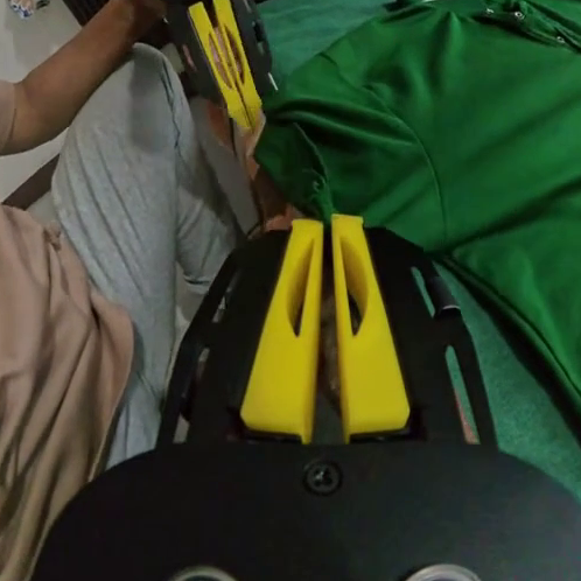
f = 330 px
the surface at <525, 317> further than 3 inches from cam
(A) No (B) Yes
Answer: B
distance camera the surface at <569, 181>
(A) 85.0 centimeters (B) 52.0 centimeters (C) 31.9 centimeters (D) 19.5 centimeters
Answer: D
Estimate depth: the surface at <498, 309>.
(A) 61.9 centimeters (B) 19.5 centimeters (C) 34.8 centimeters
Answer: B
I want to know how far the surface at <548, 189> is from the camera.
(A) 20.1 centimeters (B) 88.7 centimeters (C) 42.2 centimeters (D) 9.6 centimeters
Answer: A
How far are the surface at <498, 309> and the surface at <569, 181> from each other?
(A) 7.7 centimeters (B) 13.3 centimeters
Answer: B
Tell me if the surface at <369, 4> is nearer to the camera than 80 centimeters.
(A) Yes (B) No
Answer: A
